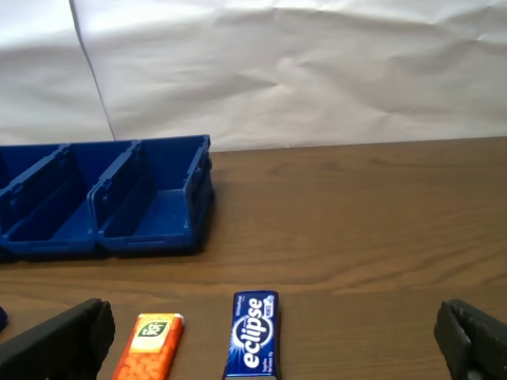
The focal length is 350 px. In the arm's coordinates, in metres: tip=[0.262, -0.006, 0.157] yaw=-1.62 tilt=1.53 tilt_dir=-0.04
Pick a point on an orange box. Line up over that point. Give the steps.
Orange box: at (148, 355)
Where the gripper would land: below the image
Gap right in the image ≈ -0.109 m
Gap up in the image ≈ 0.088 m
Image right, in the arm's axes = (cos(yaw), sin(yaw)) = (cos(-1.62), sin(-1.62)) = (-0.049, -0.999)
Image up, in the arm's axes = (-sin(yaw), cos(yaw)) = (0.999, -0.049)
Move = gap right · image right + gap up · image up = -0.109 · (-0.049, -0.999) + 0.088 · (0.999, -0.049) = (0.093, 0.105) m
New position = tip + move = (0.262, -0.006) + (0.093, 0.105) = (0.355, 0.099) m
Length of the move = √(0.093² + 0.105²) = 0.140 m
Already lined up (within 0.02 m)? 0.140 ≥ 0.02, so no
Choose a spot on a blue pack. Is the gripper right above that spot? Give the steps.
Blue pack: at (254, 341)
Where the gripper would land: below the image
Gap right in the image ≈ -0.031 m
Gap up in the image ≈ 0.095 m
Image right, in the arm's axes = (cos(yaw), sin(yaw)) = (cos(-1.62), sin(-1.62)) = (-0.049, -0.999)
Image up, in the arm's axes = (-sin(yaw), cos(yaw)) = (0.999, -0.049)
Move = gap right · image right + gap up · image up = -0.031 · (-0.049, -0.999) + 0.095 · (0.999, -0.049) = (0.096, 0.026) m
New position = tip + move = (0.262, -0.006) + (0.096, 0.026) = (0.358, 0.020) m
Length of the move = √(0.096² + 0.026²) = 0.099 m
Lined up (within 0.02 m)? 0.099 ≥ 0.02, so no
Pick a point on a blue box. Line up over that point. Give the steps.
Blue box: at (152, 193)
Where the gripper would land: below the image
Gap right in the image ≈ -0.196 m
Gap up in the image ≈ 0.342 m
Image right, in the arm's axes = (cos(yaw), sin(yaw)) = (cos(-1.62), sin(-1.62)) = (-0.049, -0.999)
Image up, in the arm's axes = (-sin(yaw), cos(yaw)) = (0.999, -0.049)
Move = gap right · image right + gap up · image up = -0.196 · (-0.049, -0.999) + 0.342 · (0.999, -0.049) = (0.351, 0.179) m
New position = tip + move = (0.262, -0.006) + (0.351, 0.179) = (0.613, 0.173) m
Length of the move = √(0.351² + 0.179²) = 0.394 m
Already lined up (within 0.02 m)? 0.394 ≥ 0.02, so no
